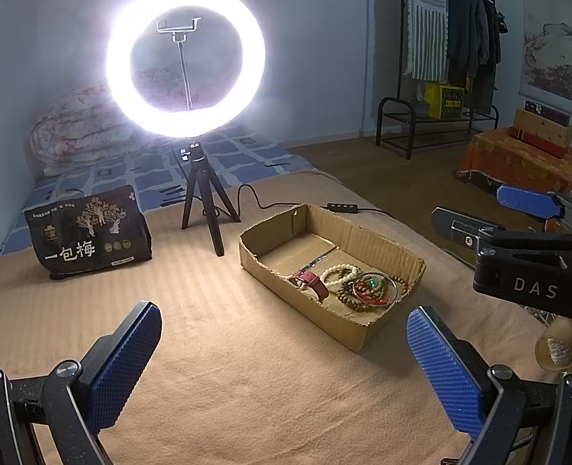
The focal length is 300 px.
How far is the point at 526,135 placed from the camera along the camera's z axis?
53.62 inches

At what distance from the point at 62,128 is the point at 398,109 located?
214.9 centimetres

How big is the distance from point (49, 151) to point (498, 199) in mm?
1323

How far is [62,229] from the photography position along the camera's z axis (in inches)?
17.35

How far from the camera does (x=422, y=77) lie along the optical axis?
1764 millimetres

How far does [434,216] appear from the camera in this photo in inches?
6.70

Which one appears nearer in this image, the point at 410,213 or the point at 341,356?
the point at 341,356

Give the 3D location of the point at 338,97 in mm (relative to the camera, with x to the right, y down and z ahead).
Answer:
(380, -968, 2014)

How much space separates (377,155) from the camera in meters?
1.914

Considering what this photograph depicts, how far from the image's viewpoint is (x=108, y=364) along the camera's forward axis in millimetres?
70

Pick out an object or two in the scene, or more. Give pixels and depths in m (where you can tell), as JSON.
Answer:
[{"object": "black snack bag", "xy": [87, 233], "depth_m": 0.466}, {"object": "lit ring light", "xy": [185, 60]}, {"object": "green bead", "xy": [374, 282], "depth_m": 0.446}, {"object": "shallow cardboard box", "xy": [357, 331], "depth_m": 0.341}, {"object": "red strap watch", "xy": [312, 280], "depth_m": 0.402}, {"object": "cream bead bracelet", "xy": [341, 275]}]

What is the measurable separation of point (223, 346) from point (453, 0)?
8.448ft

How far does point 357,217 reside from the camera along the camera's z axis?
2.111ft

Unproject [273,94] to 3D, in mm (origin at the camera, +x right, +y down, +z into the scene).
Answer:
(-79, -876, 1786)

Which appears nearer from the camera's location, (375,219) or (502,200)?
(502,200)

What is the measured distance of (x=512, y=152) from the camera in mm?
1252

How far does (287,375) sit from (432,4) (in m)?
2.346

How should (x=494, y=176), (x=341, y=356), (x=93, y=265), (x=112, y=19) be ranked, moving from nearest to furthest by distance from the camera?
(x=341, y=356) < (x=93, y=265) < (x=112, y=19) < (x=494, y=176)
